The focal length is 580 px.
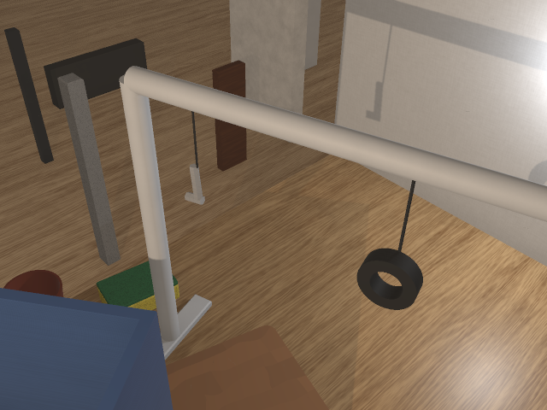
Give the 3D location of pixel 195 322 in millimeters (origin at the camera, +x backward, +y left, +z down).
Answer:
(-837, 112, 169)

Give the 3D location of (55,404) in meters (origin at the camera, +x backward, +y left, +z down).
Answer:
(-0.694, 0.258, 0.237)

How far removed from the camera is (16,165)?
2.665 meters

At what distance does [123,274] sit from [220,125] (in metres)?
1.690

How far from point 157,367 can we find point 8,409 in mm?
256

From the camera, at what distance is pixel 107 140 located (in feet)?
9.317

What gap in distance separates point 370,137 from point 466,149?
0.552 meters

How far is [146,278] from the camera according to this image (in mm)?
865

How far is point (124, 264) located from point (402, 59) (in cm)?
149.7

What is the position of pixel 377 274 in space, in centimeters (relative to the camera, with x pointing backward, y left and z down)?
(-54.9, -9.9, 6.6)

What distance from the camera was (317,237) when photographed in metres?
0.995

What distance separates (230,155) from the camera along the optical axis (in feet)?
8.622

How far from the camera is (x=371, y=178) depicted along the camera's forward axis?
1131mm

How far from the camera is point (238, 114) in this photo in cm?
51.2

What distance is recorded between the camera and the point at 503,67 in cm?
85.4

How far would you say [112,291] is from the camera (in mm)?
843

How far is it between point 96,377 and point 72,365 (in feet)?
0.097

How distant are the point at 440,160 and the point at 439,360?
0.443m
